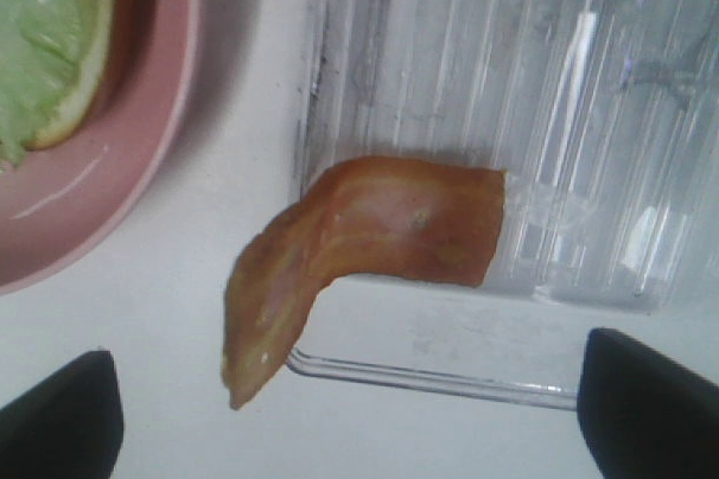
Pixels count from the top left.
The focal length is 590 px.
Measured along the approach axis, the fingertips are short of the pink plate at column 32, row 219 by 0.093 m.
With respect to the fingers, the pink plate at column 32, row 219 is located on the left.
